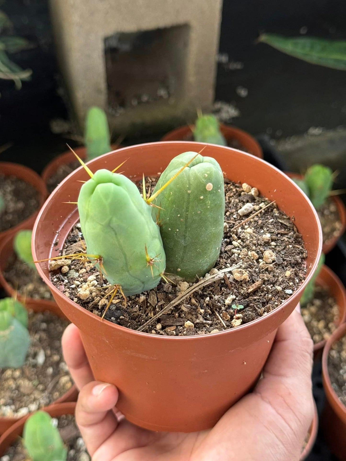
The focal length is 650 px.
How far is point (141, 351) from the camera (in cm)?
25.3
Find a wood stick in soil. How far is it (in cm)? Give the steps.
Pixel: (189, 292)
Opposite edges: (137, 328), (239, 263)
Size in pixels = √((239 − 137)² + (328 − 263)²) = 121 px
Physical size ≈ 5.0 cm
Depth = focal length × physical size ÷ size in pixels = 650 × 5.0 ÷ 121 = 26.9 cm
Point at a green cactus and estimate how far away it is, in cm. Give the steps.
Pixel: (191, 215)
Opposite edges: (189, 280), (193, 152)
Size in pixels = √((193 − 189)² + (280 − 152)²) = 128 px
Physical size ≈ 5.1 cm
Depth = focal length × physical size ÷ size in pixels = 650 × 5.1 ÷ 128 = 25.9 cm
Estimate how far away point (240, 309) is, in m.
0.267
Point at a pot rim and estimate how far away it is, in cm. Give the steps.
Pixel: (160, 337)
Opposite edges: (31, 247), (320, 245)
Size in pixels = √((320 − 31)² + (247 − 245)²) = 289 px
Physical size ≈ 11.3 cm
Depth = focal length × physical size ÷ size in pixels = 650 × 11.3 ÷ 289 = 25.4 cm
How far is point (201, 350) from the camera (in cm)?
25.0
